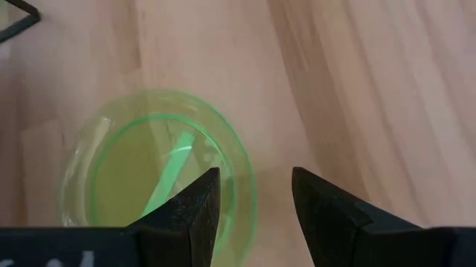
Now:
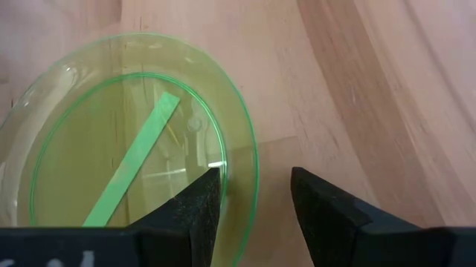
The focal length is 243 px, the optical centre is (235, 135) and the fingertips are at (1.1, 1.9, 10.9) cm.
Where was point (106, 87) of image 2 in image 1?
[136, 128]
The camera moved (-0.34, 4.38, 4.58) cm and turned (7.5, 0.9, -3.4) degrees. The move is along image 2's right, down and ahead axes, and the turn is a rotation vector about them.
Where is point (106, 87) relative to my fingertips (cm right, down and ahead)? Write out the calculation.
In image 1: (136, 128)
Lens distortion: small
With the camera's turn undone = (136, 128) rotated by (-7.5, -0.9, 3.4) degrees = (131, 154)
Disparity in y = 154 - 87 = 67 px
Pixels from centre = 154 - 135 = 19 px
Depth = (focal length · move down - pixels from centre · move ahead) / disparity = (243 · 4.38 - 19 · 4.58) / 67 = (1064.34 - 87.02) / 67 = 977.32 / 67 = 14.6 cm
Right of the camera = (x - centre x) · depth / focal length = (106 - 235) · 14.6 / 243 = -7.8 cm
Down from the camera = (y - centre y) · depth / focal length = (87 - 135) · 14.6 / 243 = -2.9 cm
From the fingertips = (right, down, depth) - fingertips = (-7.8, -2.9, 14.6) - (1.1, 1.9, 10.9) = (-8.9, -4.8, 3.7) cm
Is that point where the fingertips would close? no
